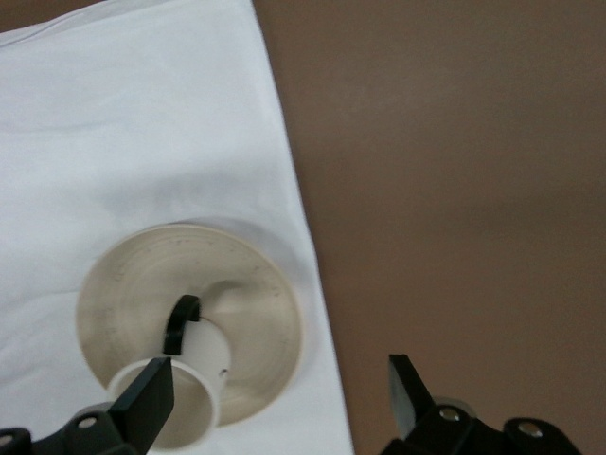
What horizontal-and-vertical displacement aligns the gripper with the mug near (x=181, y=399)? Just 0.121 m to the left and 0.149 m down.
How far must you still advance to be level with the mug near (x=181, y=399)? 0.213 m.
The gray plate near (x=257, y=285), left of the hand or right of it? That's left.
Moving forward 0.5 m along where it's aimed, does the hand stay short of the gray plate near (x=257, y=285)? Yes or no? no
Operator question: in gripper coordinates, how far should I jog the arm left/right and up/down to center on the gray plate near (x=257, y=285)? The sideways and vertical offset from the gripper's axis to the gray plate near (x=257, y=285) is 0.037 m to the left and 0.024 m down.
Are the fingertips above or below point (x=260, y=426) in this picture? In the picture, the fingertips are above point (x=260, y=426).
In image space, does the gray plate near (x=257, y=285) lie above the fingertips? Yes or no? Yes.
